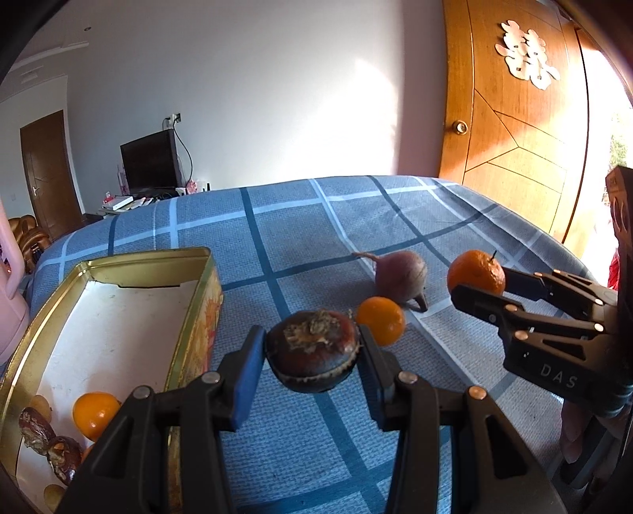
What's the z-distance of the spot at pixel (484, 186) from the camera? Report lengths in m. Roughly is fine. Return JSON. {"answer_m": 0.80}
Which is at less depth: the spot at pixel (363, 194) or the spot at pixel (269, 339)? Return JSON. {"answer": "spot at pixel (269, 339)"}
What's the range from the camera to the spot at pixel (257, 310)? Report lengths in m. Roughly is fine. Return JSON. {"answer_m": 0.21}
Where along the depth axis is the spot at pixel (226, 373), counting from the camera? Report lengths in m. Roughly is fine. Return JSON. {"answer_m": 0.08}
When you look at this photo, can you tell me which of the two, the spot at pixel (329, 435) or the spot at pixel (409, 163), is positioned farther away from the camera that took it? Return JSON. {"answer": "spot at pixel (409, 163)"}
